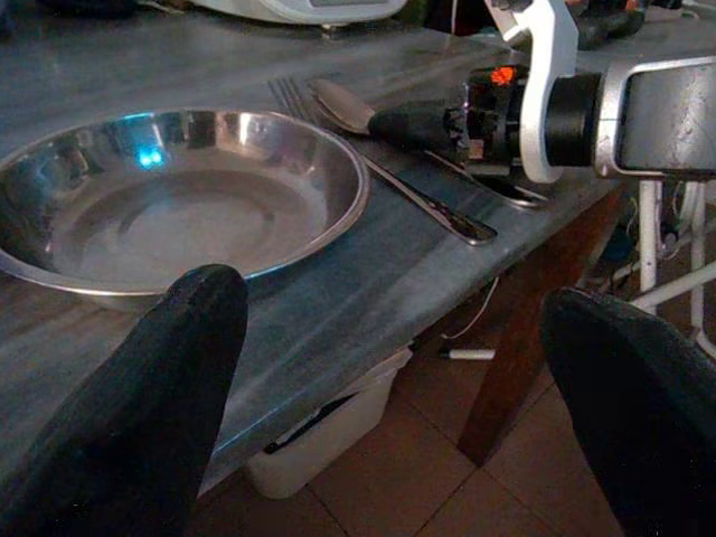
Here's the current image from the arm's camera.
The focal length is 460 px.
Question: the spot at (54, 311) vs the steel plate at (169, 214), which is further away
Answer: The steel plate at (169, 214)

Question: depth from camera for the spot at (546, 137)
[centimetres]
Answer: 24.2 cm

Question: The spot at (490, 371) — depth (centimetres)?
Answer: 75.8 cm

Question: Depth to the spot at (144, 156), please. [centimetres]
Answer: 24.0 cm

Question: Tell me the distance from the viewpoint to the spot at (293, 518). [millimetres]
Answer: 801 mm

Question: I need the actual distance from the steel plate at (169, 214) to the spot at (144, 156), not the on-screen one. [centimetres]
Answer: 4.1 cm

